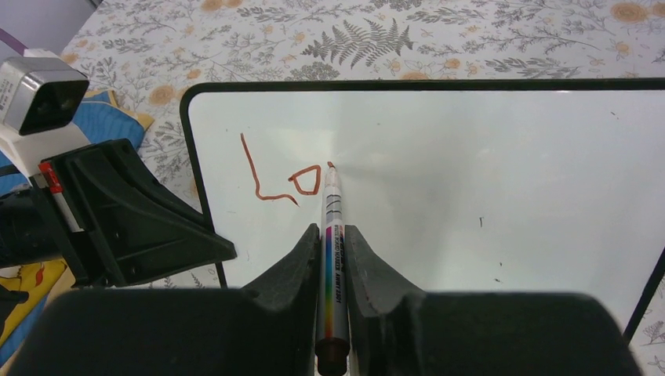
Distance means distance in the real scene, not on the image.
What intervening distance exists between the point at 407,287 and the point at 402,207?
0.455 ft

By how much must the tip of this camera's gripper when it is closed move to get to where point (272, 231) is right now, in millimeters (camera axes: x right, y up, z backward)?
(-45, -10, -95)

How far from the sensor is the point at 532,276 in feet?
0.738

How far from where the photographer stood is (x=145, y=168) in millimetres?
259

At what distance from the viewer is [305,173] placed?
0.219 meters

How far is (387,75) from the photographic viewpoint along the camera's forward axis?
0.444m

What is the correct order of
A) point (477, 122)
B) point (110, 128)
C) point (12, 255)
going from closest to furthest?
1. point (477, 122)
2. point (12, 255)
3. point (110, 128)

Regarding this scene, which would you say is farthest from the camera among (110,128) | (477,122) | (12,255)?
(110,128)

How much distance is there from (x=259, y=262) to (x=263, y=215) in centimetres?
4.3

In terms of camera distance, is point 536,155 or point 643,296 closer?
point 536,155

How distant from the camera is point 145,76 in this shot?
51.6 centimetres

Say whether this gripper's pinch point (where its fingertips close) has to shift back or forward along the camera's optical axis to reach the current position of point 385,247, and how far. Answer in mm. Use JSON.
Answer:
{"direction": "forward", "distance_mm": 85}

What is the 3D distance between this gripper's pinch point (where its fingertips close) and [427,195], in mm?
87

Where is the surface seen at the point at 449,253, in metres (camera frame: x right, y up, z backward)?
(0.077, -0.042, -0.228)

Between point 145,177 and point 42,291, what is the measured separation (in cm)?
22.6

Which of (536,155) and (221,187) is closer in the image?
(536,155)

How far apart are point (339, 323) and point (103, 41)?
0.688 m

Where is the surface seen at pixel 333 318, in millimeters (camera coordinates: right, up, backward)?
(-1, -35, -94)

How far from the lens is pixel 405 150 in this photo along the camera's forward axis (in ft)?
0.662

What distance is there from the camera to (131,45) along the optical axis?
1.824 feet

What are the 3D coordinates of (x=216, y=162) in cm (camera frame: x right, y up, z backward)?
(-8.0, 2.0, -22.7)

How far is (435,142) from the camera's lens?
0.644 ft

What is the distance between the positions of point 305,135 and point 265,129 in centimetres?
2.6

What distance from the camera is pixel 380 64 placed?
0.454 m

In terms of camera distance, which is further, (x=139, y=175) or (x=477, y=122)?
(x=139, y=175)

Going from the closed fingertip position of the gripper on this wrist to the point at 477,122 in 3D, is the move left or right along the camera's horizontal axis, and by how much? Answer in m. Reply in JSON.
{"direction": "right", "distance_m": 0.079}

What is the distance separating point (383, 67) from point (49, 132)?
0.363 meters
